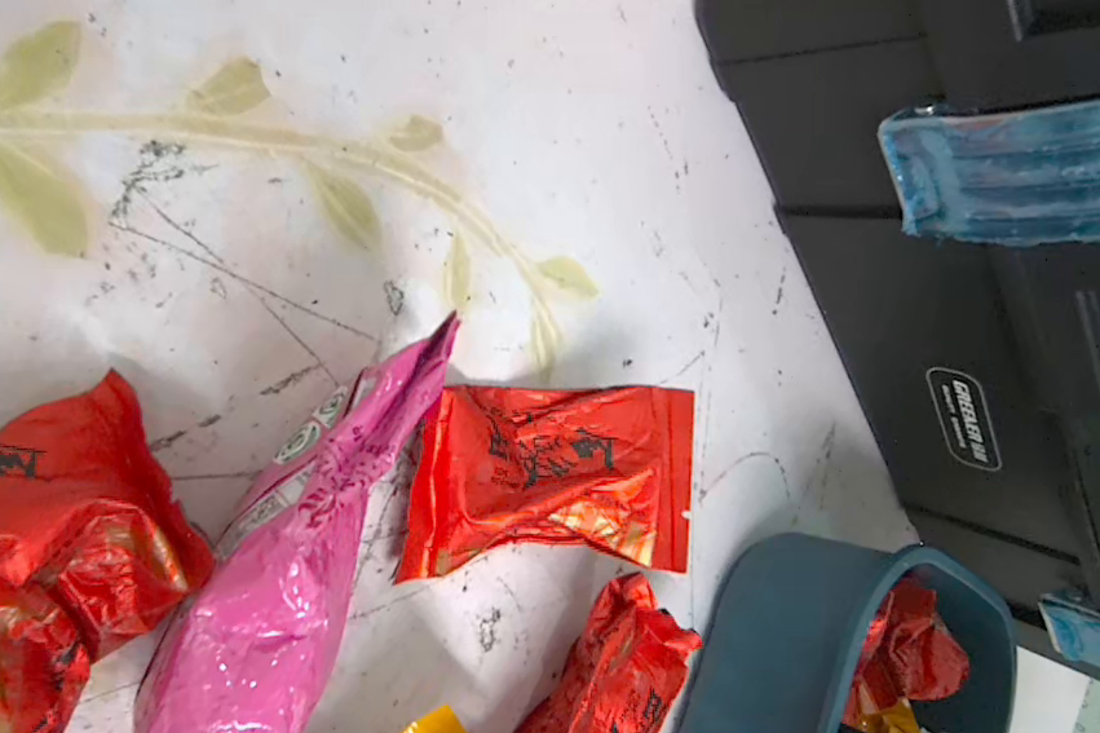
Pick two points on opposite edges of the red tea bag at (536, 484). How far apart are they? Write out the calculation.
Real size ≈ 8.7 cm
Endpoints: (414, 484), (690, 484)
Size in the image = 690 − 414 = 276 px
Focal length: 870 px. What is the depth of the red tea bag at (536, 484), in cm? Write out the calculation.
Distance from the camera = focal length × real size / size in the image = 870 × 8.7 / 276 = 27.4 cm
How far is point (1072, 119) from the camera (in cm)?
24.1
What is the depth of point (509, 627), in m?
0.296
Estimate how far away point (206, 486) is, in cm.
22.6
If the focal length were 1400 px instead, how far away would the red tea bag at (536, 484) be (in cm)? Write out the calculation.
Distance from the camera = focal length × real size / size in the image = 1400 × 8.7 / 276 = 44.1 cm
